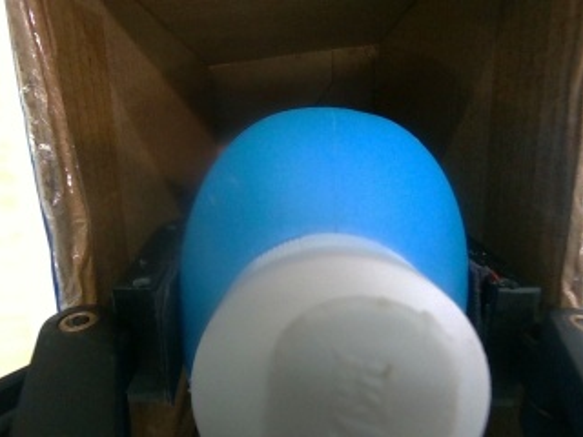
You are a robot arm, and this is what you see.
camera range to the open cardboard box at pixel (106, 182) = 8.7cm
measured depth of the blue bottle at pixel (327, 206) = 7.3cm
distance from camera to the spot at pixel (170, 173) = 12.2cm
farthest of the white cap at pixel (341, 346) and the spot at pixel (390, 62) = The spot at pixel (390, 62)
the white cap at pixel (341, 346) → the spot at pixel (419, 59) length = 12.1cm
